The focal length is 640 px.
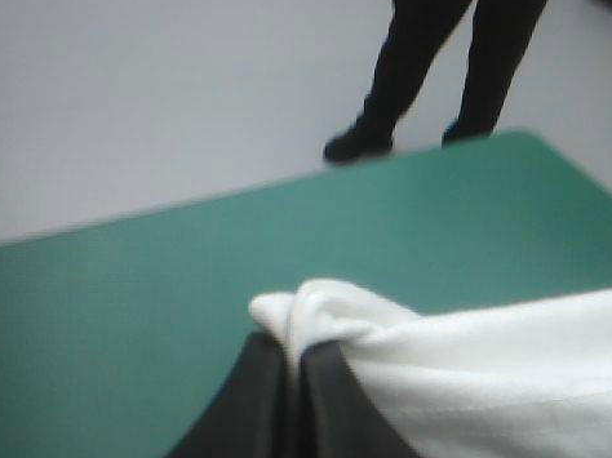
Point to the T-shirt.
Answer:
[424, 372]

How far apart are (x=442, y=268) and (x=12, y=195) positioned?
4.606 feet

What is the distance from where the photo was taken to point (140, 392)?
569 mm

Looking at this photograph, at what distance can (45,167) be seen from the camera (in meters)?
1.858

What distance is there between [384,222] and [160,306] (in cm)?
29.6

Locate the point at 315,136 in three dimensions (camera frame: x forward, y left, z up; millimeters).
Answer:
(2140, -33, 314)

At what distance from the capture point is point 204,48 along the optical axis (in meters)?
2.542

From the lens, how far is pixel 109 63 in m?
2.367

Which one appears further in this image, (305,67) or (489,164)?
(305,67)

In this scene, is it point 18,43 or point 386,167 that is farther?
point 18,43

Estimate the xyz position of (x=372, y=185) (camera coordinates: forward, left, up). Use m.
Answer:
(0.849, -0.088, 0.059)

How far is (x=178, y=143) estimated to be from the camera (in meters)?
2.018

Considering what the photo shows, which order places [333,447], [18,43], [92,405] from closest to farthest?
1. [333,447]
2. [92,405]
3. [18,43]

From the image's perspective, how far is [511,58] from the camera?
178.2cm

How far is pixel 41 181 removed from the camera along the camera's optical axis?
1.811 metres

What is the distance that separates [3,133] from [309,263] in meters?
1.599

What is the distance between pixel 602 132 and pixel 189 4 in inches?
70.71

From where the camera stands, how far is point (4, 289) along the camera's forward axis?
0.643 m
